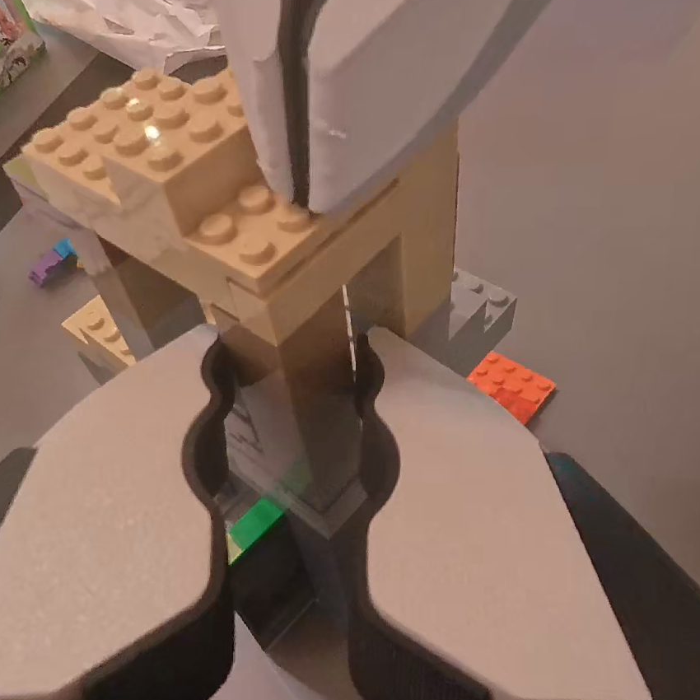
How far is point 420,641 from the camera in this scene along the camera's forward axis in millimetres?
67

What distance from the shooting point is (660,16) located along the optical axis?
1.501 feet

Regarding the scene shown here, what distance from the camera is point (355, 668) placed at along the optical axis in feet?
0.25

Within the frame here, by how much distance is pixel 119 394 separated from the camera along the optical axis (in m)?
0.10

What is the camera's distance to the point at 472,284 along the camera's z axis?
0.590 ft

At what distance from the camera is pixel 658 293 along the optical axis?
0.31 m

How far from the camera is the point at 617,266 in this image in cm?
32.0

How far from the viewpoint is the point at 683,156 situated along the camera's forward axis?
36.6cm
